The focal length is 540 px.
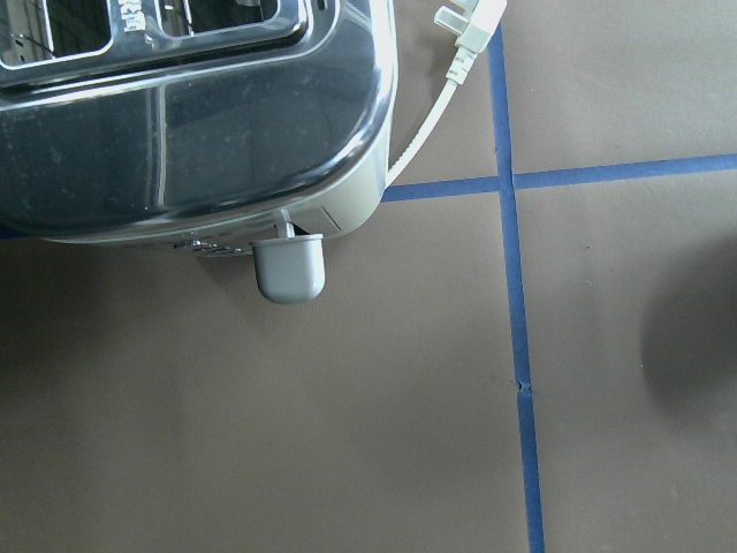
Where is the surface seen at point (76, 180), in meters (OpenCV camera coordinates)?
(-0.089, -0.030, 0.162)

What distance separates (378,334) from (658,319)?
0.181 metres

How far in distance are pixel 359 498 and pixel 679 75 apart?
0.343 metres

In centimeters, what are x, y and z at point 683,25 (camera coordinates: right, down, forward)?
(20.1, -16.2, 34.0)

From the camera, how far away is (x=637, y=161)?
343mm

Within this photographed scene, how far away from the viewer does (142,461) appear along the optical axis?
0.357m

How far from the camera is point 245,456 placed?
0.355 m

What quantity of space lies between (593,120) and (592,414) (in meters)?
0.190

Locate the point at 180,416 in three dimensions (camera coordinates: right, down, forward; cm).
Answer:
(-12.5, 9.1, 35.6)

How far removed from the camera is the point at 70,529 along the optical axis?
1.178 ft

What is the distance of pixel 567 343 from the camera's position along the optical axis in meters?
0.348

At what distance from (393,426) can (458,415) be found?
0.044m

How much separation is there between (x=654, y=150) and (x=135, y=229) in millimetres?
317

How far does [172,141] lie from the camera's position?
0.161 m

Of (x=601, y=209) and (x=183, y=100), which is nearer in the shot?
(x=183, y=100)

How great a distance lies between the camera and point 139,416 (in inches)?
14.03

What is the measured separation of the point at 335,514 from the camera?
0.354 m

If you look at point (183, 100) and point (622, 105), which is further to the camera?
point (622, 105)

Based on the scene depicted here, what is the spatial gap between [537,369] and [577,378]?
2.7 cm

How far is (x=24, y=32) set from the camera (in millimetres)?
179
